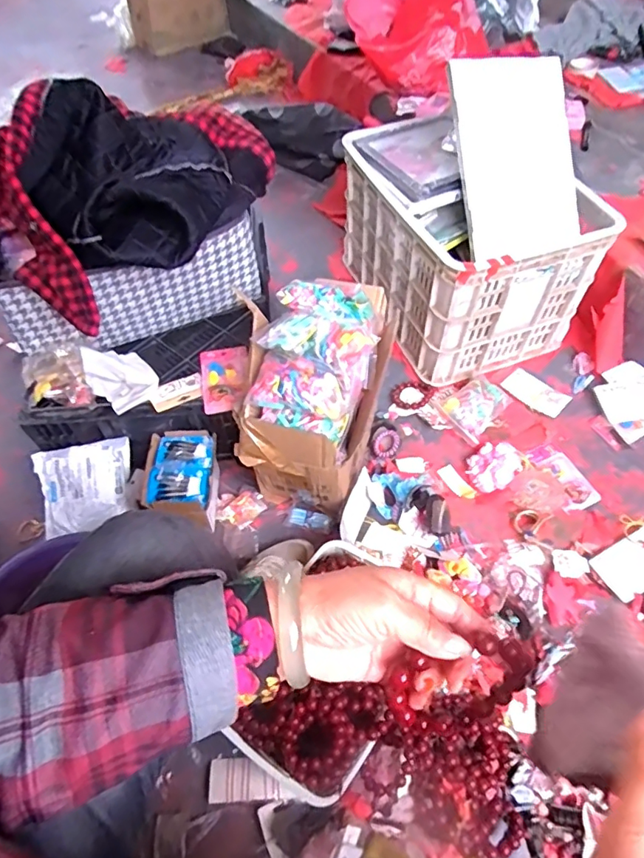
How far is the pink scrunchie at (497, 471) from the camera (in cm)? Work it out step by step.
Edge pixels: (465, 466), (523, 466)
Real size ≈ 10.4 cm
Size in pixels = 523 - 465 = 58 px
Focal length ≈ 510 px
Depth = focal length * real size / size in pixels = 510 * 10.4 / 58 = 91.4 cm
